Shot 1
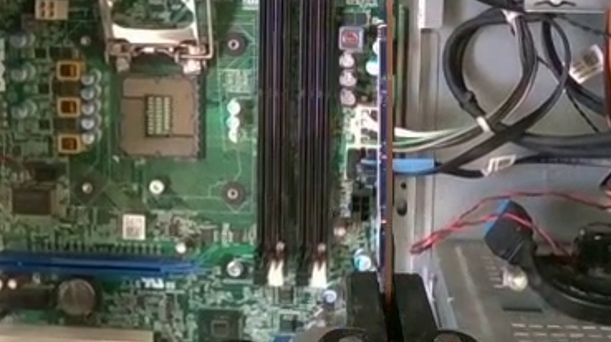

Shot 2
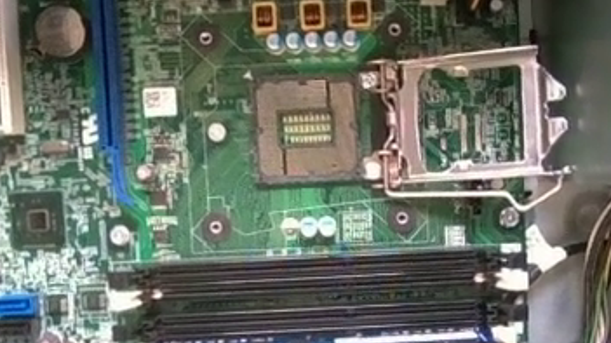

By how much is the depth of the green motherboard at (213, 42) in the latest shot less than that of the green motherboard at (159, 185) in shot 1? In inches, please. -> 2 in
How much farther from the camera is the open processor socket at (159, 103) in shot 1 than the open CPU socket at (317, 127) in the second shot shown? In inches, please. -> 2 in
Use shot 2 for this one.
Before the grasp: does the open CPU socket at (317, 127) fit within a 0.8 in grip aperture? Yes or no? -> no
